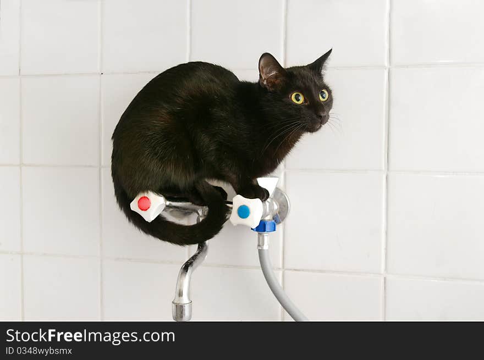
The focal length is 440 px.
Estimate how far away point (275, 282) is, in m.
0.81
